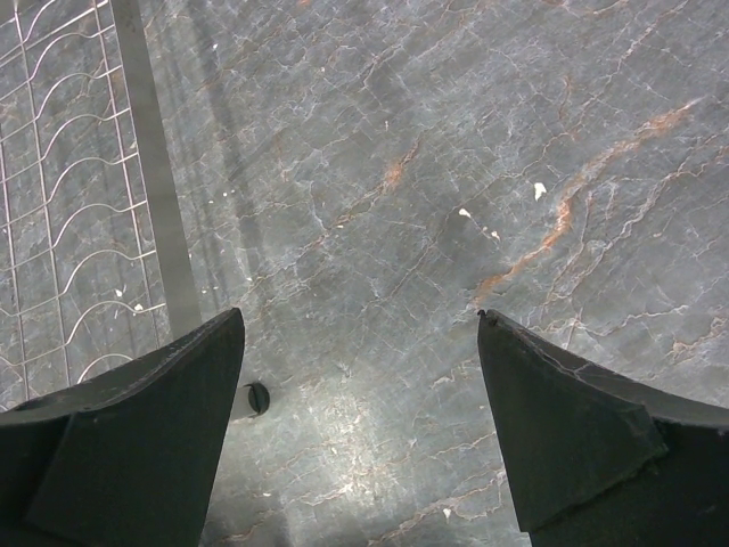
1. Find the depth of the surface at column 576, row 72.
Close to 11.0 inches.
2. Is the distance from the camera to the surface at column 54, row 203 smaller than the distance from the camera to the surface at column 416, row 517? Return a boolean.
False
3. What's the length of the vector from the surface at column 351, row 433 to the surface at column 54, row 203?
Looks like 13.6 inches.
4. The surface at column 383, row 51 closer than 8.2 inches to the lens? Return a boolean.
False
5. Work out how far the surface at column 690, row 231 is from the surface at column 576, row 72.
My estimate is 4.7 inches.
